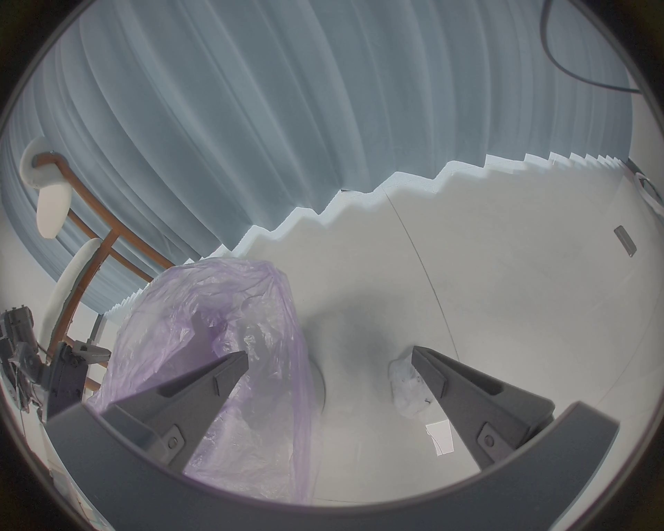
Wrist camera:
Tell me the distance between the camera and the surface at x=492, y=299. 0.275 m
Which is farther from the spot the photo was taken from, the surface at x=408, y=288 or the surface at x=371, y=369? The surface at x=408, y=288
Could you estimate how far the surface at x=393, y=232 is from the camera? 0.463 m
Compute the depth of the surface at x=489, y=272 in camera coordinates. 0.305 m
